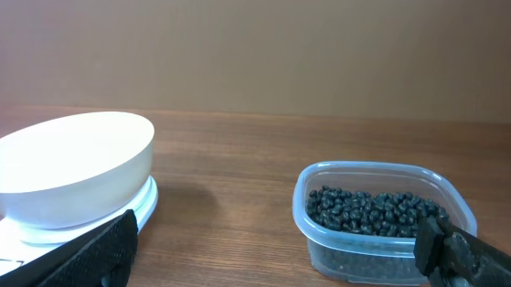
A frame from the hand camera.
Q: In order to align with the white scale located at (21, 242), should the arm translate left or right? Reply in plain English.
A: Relative to the gripper, the white scale located at (21, 242) is on the left.
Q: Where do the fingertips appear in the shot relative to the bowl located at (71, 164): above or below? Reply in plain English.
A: In the shot, the fingertips are below the bowl located at (71, 164).
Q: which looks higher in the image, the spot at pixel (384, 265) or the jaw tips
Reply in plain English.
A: In the image, the jaw tips appear higher than the spot at pixel (384, 265).
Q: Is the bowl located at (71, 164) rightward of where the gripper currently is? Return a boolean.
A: False
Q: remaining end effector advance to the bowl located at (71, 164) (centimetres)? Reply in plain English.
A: The axial distance from the jaws to the bowl located at (71, 164) is 24.5 cm.
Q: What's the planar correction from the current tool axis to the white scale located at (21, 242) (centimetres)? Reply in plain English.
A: To center the white scale located at (21, 242) on the tool axis, the gripper moves 26.3 cm left and 16.3 cm down.
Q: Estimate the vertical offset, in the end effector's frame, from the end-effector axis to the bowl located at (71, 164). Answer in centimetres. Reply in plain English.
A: The up/down move of the end effector in its own frame that lines it up with the bowl located at (71, 164) is 13.4 cm down.
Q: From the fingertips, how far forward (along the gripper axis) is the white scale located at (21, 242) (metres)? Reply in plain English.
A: Moving straight along its axis, the tool tip reaches the level of the white scale located at (21, 242) after 0.145 m.
